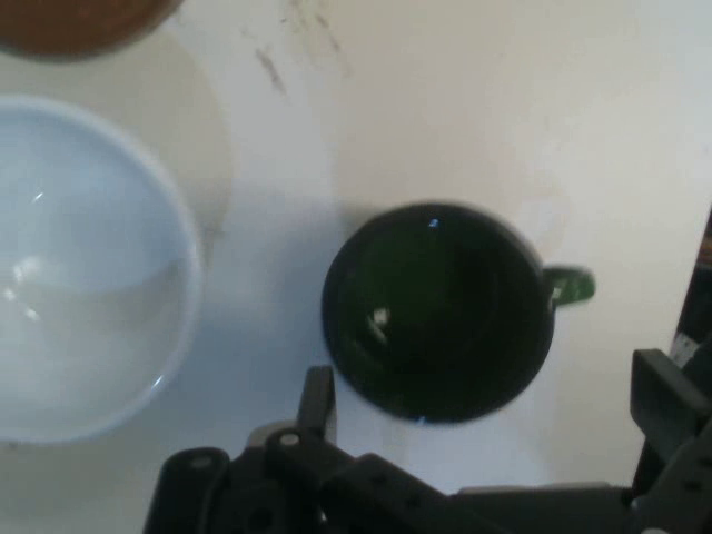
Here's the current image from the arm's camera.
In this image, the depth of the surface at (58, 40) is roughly 326 mm.
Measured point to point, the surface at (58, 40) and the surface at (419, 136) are 181 mm apart.
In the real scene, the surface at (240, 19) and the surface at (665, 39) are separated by 208 mm, point to point.
